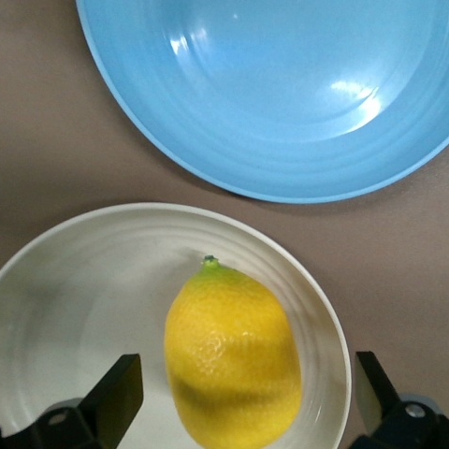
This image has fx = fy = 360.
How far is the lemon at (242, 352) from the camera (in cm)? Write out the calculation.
Actual size ≈ 5.7 cm
Edge pixels: (165, 364), (295, 345)
Size in pixels = √((295 - 165)² + (364 - 345)²) = 131 px
Distance from the camera = focal length · actual size / size in pixels = 360 · 5.7 / 131 = 15.7 cm
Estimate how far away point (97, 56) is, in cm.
15.2
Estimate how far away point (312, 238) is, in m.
0.20
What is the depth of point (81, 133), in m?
0.19
